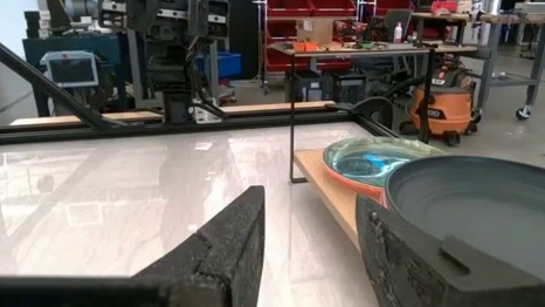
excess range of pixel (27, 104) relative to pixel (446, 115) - 2.2 ft
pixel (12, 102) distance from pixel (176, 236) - 12.8 ft
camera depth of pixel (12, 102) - 11.4 ft
